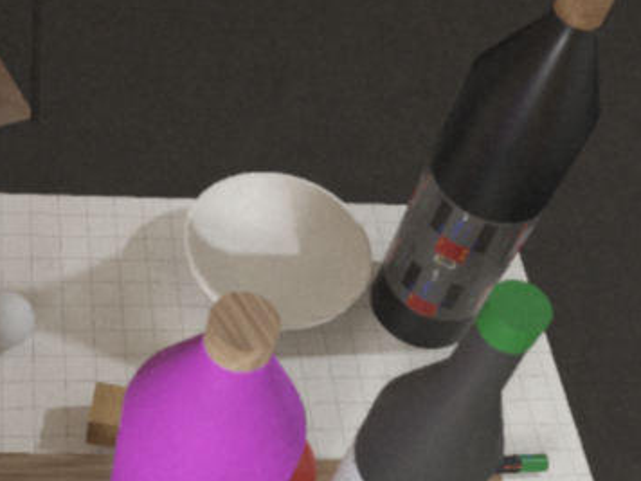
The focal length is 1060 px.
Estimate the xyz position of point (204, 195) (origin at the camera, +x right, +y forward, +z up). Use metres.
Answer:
(-0.091, 0.826, 0.034)

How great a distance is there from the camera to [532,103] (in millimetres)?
661

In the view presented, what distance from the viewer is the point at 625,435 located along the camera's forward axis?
1703mm

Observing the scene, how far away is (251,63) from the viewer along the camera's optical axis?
6.747 ft

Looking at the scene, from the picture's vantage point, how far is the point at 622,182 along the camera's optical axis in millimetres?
2088

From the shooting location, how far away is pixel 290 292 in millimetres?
840

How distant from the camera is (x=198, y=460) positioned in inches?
17.83

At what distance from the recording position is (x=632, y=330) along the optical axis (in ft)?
6.07

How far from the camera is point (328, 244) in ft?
2.83

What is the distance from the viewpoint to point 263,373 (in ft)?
1.46
